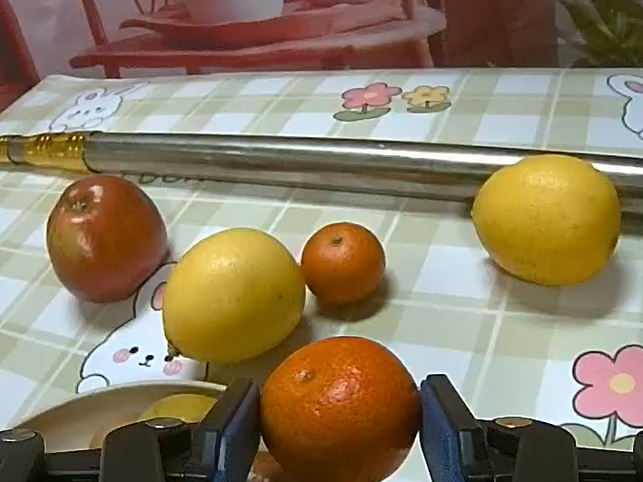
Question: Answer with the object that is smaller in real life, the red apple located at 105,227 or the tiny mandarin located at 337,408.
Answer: the tiny mandarin

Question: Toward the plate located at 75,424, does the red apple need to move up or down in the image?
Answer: down

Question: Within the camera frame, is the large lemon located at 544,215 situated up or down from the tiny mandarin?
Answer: up

